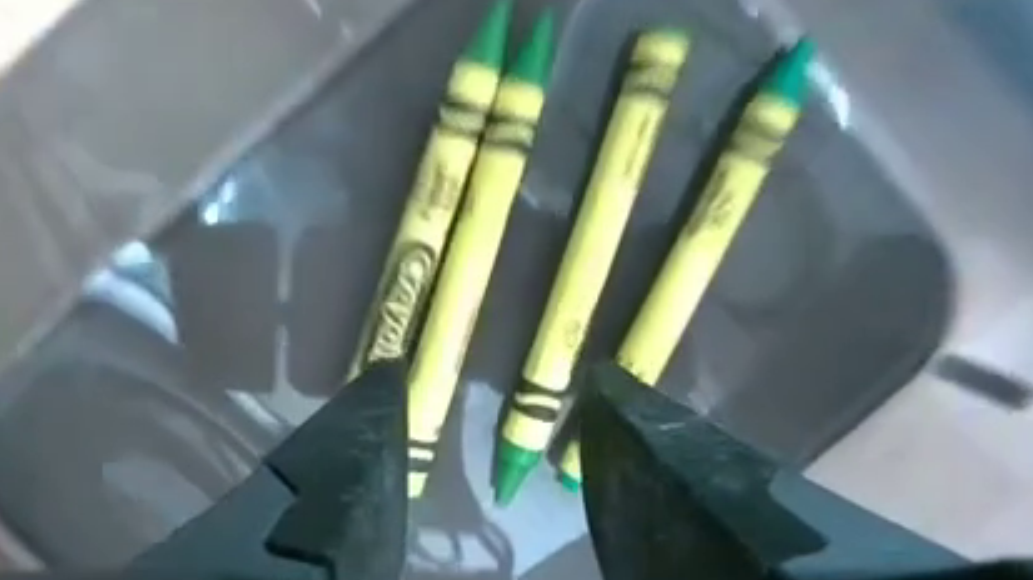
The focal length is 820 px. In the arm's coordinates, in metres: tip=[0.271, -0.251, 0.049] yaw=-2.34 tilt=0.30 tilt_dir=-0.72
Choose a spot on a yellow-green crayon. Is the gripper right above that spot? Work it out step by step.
Yellow-green crayon: pixel (656, 58)
Spot straight below the gripper: (490, 343)
Error right in the image ≈ 0.030 m
Error up in the image ≈ 0.054 m
Image right, in the arm's axes = (cos(yaw), sin(yaw)) = (cos(-2.34), sin(-2.34)) = (-0.696, -0.718)
Image up, in the arm's axes = (-sin(yaw), cos(yaw)) = (0.718, -0.696)
Move = error right × image right + error up × image up = 0.030 × (-0.696, -0.718) + 0.054 × (0.718, -0.696) = (0.018, -0.059) m
Target = tip + move = (0.271, -0.251) + (0.018, -0.059) = (0.289, -0.310) m
Length of the move = √(0.018² + (-0.059)²) = 0.062 m
Lined up (within 0.02 m)? 0.062 ≥ 0.02, so no
